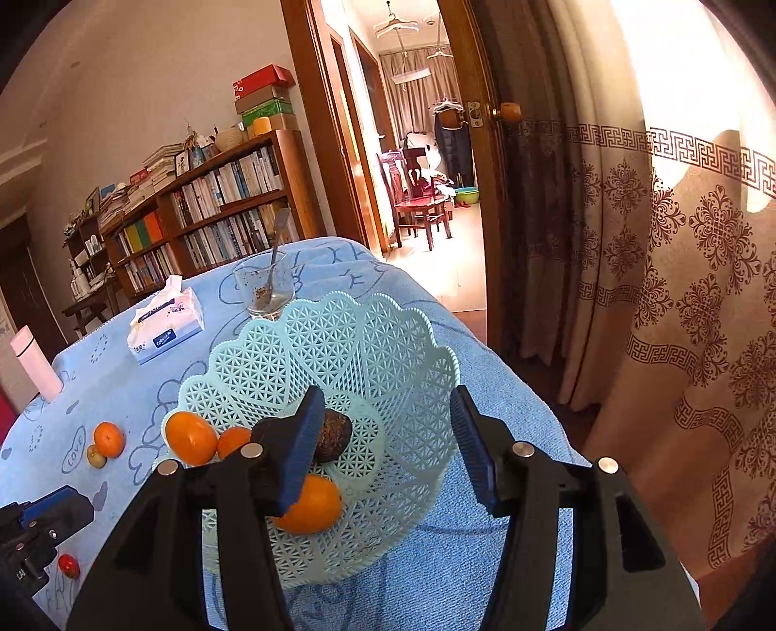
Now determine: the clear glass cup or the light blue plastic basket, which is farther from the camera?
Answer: clear glass cup
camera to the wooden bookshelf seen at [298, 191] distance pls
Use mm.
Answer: 1128
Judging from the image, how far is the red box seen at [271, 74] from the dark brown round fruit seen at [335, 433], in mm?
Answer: 1375
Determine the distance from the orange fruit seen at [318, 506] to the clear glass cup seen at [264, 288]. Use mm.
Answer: 270
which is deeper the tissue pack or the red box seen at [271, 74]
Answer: red box
